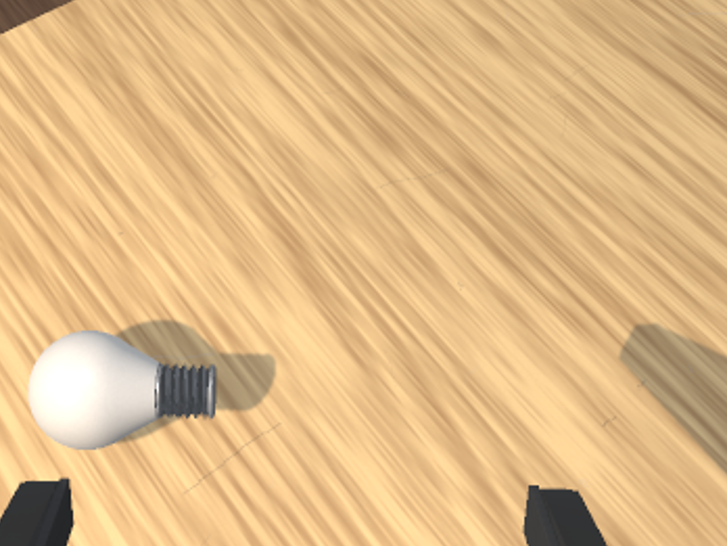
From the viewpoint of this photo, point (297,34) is 397 millimetres away.
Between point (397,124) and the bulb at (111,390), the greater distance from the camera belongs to point (397,124).
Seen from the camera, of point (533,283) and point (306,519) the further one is point (533,283).
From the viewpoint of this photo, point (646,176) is 372 millimetres away.
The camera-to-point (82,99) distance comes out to 371 millimetres.
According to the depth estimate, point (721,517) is 306 millimetres from the camera.
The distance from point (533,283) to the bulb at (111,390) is 151 millimetres.
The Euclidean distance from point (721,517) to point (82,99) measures 268 millimetres.
